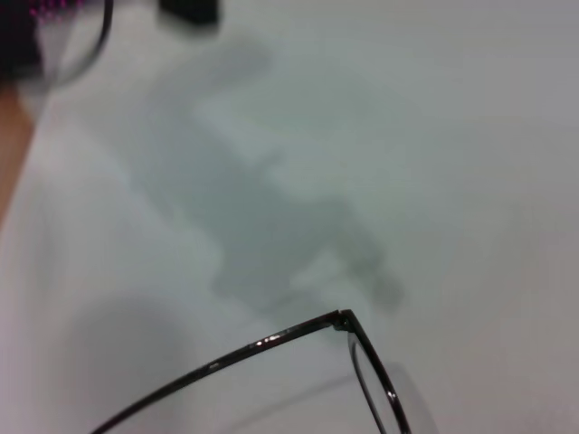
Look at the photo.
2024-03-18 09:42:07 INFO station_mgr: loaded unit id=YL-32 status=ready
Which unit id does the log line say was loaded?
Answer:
YL-32
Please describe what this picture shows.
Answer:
A close-up view shows part of a thin, dark frame that looks like a pair of glasses on a pale surface, with a soft shadow across it and blurry dark shapes at the upper left.
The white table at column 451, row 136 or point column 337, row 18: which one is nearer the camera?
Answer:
The white table at column 451, row 136
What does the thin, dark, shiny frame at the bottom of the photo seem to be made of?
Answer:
It seems to be made of glossy dark plastic or metal.
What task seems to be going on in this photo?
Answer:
Possibly picking up or placing glasses
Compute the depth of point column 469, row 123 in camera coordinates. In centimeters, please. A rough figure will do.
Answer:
39 centimeters
